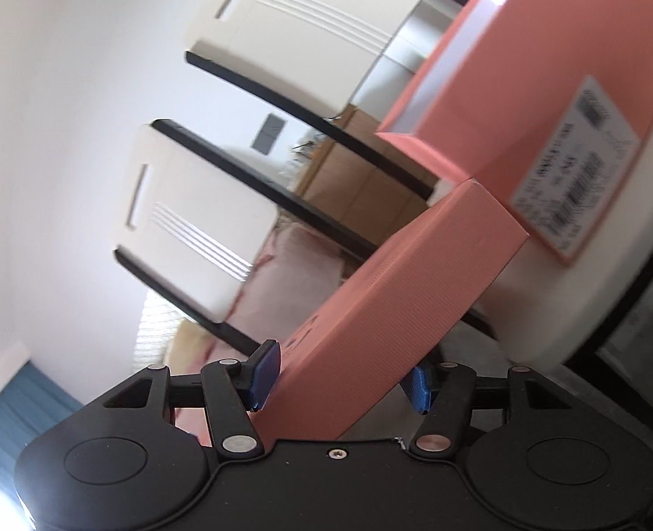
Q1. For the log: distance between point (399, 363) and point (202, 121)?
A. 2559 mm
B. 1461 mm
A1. B

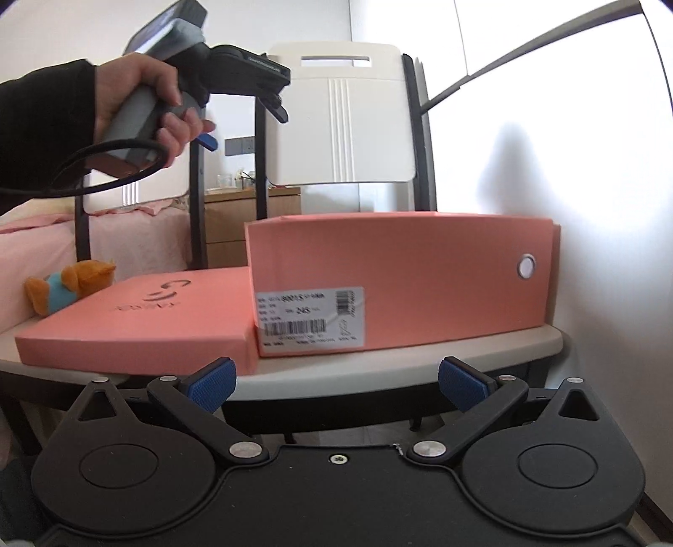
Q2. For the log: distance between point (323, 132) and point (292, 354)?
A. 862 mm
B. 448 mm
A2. B

